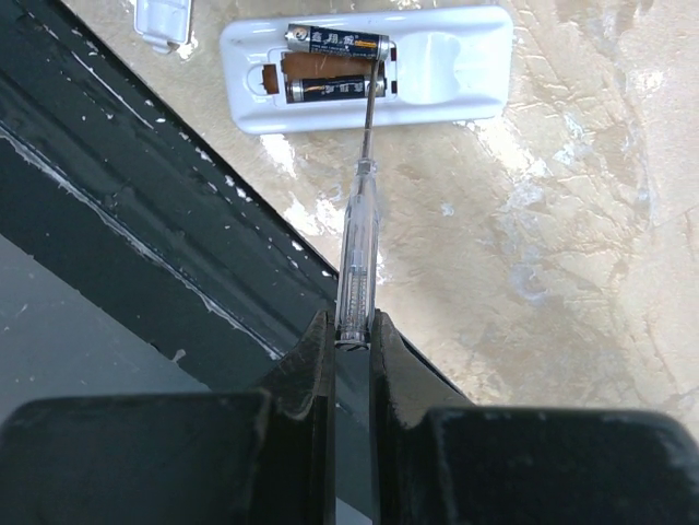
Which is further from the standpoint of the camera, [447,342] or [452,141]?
[447,342]

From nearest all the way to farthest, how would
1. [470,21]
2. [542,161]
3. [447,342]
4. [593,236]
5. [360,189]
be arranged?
1. [360,189]
2. [470,21]
3. [542,161]
4. [593,236]
5. [447,342]

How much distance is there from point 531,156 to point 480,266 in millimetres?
68

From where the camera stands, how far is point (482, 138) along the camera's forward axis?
0.226 meters

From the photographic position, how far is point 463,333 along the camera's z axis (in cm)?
28.0

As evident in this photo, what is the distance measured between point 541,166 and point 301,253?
14.1cm

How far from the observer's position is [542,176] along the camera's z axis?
237 mm

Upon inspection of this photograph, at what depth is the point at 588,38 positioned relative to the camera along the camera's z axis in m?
0.208

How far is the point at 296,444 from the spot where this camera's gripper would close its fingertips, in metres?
0.105

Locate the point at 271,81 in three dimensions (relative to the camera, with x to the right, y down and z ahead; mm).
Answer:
(-39, -84, 192)

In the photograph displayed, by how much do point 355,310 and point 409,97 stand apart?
0.114 m

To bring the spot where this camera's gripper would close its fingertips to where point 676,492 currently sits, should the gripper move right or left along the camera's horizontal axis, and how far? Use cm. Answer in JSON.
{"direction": "right", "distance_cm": 2.4}

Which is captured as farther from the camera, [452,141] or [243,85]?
[452,141]

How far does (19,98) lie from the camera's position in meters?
0.201

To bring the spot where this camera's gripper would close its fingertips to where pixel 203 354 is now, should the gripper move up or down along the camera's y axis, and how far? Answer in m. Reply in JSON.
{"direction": "down", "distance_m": 0.035}

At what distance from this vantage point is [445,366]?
291 millimetres

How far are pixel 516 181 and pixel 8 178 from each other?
26.4 cm

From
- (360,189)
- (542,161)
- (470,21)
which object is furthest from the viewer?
(542,161)

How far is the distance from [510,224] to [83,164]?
231mm

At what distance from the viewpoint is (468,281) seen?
10.35 inches

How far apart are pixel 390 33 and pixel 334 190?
81mm

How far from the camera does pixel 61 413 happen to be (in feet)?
0.110

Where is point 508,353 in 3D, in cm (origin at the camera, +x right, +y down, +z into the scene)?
(10.1, 5.7, 28.9)

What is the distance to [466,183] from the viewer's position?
0.236 m

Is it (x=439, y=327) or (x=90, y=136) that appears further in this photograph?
(x=439, y=327)

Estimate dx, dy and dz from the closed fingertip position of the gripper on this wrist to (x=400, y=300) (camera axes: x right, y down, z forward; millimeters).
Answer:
(27, 1, 116)

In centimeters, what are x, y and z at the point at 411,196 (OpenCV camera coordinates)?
(2.9, -4.0, 23.7)
